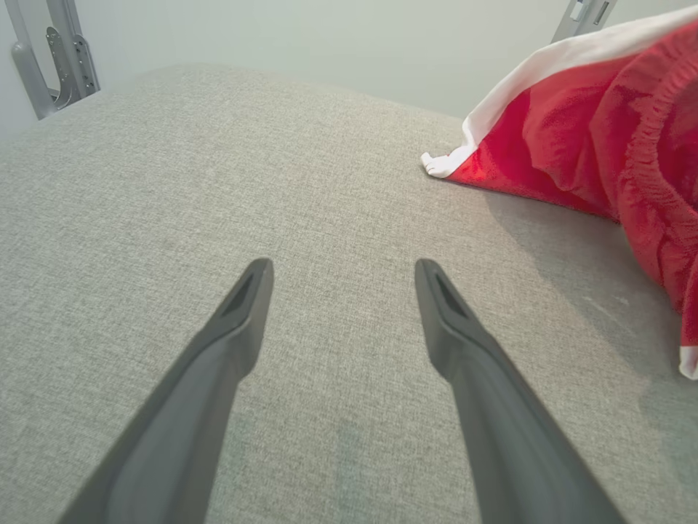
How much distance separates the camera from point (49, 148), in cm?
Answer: around 22.9 centimetres
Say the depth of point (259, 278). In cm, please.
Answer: around 9.8 centimetres
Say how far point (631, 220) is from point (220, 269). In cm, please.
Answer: around 24.2 centimetres
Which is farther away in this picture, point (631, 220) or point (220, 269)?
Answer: point (631, 220)
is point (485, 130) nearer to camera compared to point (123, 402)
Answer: nope
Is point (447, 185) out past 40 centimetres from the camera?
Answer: nope
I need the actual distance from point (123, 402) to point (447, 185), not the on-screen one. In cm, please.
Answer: around 24.5 centimetres
